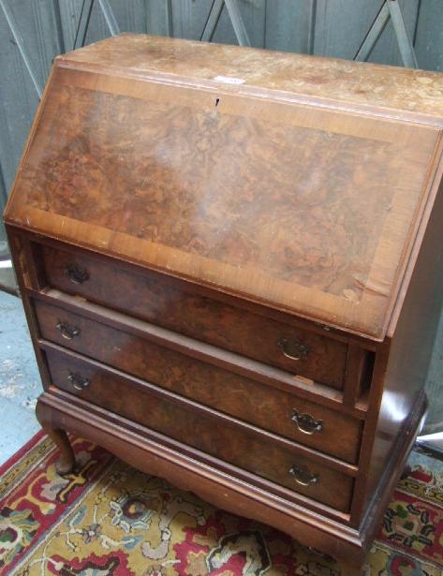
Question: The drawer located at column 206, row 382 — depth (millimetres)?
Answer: The camera is 1916 mm from the drawer located at column 206, row 382.

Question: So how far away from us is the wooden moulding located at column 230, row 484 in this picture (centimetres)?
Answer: The depth is 199.6 cm.

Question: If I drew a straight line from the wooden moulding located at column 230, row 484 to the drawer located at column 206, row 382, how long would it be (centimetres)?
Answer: My estimate is 23.7 cm.

